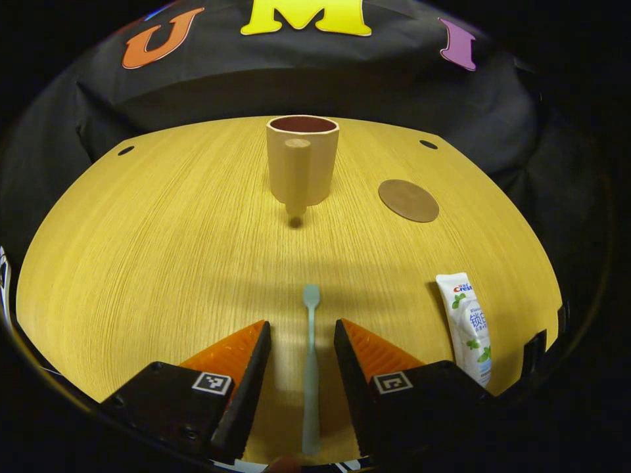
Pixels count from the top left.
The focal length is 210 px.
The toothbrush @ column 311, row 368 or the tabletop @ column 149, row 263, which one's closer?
toothbrush
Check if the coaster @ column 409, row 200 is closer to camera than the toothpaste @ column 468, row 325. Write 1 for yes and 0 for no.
0
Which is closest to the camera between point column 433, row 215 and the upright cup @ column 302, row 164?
upright cup @ column 302, row 164
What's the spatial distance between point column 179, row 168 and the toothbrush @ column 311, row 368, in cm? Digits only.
35.9
